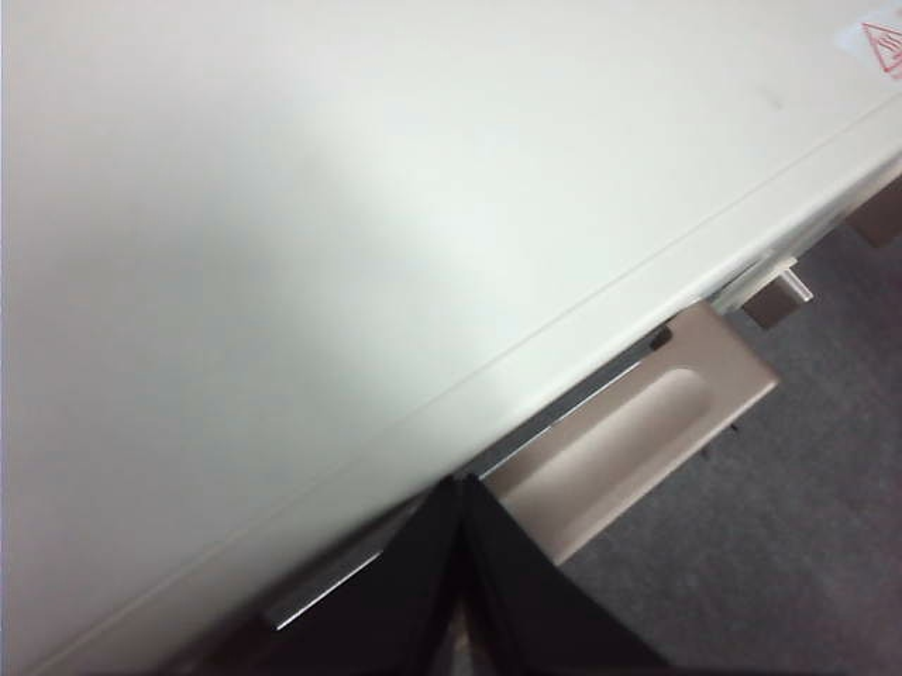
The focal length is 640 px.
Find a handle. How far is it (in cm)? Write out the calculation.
Location: (634, 438)
Opposite edges: (600, 393), (668, 475)
Apparent size = √((668 - 600)² + (475 - 393)²) = 107 px
Physical size ≈ 2.2 cm
Distance = focal length · physical size / apparent size = 640 · 2.2 / 107 = 13.2 cm
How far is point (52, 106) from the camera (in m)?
0.136
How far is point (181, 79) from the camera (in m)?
0.140
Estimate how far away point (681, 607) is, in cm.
31.1
